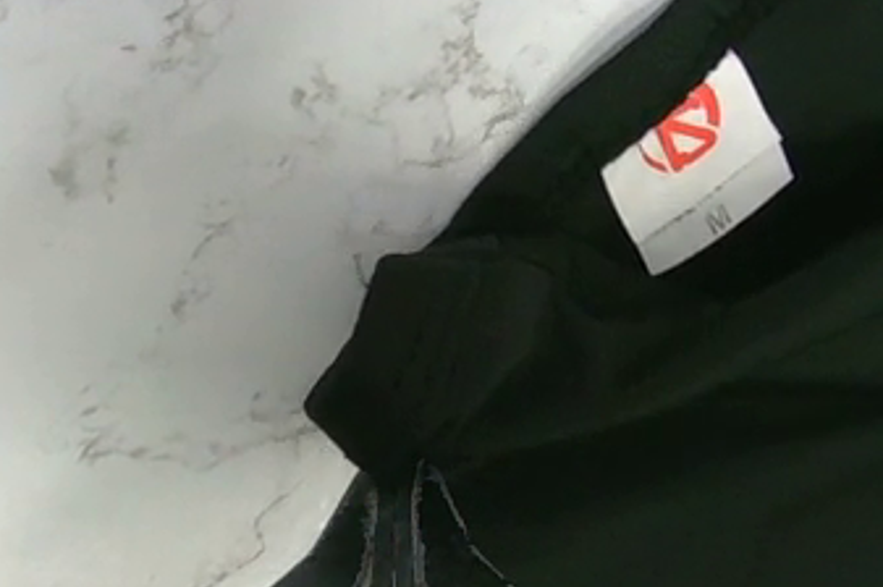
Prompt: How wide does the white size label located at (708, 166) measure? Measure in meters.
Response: Approximately 0.032 meters.

